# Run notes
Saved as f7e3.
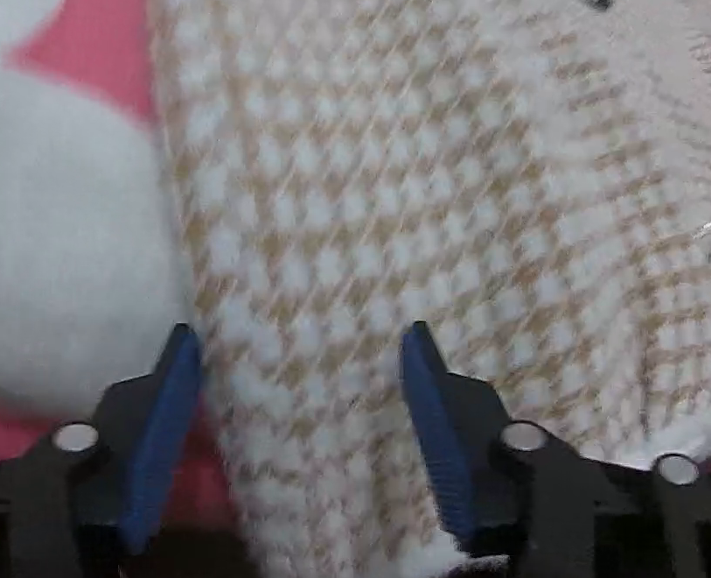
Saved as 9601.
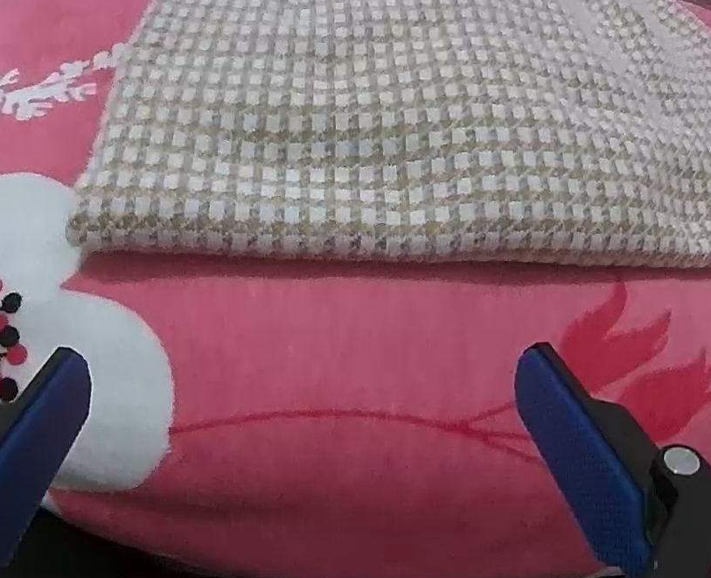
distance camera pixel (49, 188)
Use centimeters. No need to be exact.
25

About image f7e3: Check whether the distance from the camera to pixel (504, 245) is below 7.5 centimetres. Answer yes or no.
No

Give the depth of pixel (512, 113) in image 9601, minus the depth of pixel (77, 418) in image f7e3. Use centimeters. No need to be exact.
17

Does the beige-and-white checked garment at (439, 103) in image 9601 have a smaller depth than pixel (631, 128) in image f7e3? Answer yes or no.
No

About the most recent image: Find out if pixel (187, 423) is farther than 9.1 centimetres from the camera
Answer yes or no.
Yes

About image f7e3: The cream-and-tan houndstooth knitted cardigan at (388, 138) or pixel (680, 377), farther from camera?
pixel (680, 377)

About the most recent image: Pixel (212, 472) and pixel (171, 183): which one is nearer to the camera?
pixel (212, 472)

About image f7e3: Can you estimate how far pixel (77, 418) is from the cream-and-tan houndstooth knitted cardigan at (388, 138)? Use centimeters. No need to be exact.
11

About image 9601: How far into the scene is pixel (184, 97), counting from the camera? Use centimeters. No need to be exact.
28

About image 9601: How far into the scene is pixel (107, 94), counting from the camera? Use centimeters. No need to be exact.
30

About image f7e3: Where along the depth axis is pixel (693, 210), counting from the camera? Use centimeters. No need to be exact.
23

